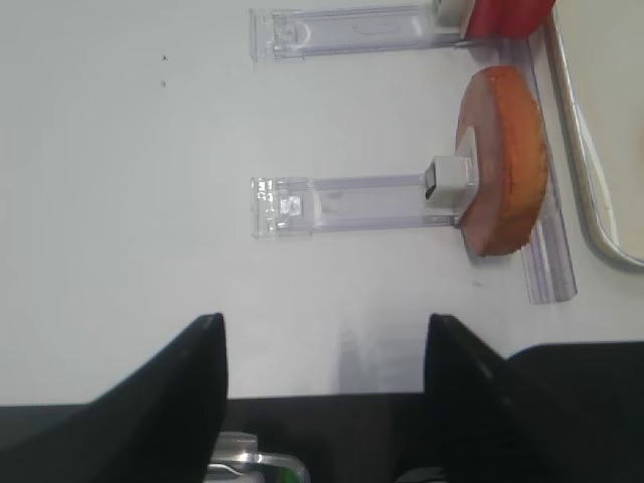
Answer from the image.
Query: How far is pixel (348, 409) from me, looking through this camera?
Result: 27.6 cm.
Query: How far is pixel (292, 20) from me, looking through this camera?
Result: 35.6 cm.
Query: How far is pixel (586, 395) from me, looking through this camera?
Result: 27.5 cm.
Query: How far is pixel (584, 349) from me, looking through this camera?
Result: 28.2 cm.
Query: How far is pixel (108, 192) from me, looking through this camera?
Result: 32.4 cm.
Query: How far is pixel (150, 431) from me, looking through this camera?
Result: 7.3 cm.
